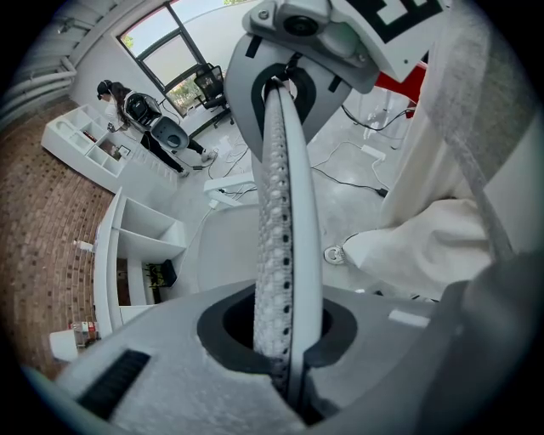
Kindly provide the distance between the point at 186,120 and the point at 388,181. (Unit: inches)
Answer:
119.1
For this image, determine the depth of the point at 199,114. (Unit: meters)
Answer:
1.771
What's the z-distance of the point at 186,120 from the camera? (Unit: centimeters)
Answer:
175.6
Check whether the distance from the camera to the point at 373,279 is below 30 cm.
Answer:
nope
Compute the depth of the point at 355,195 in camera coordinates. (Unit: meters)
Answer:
0.852
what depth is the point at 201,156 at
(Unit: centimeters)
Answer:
164.9
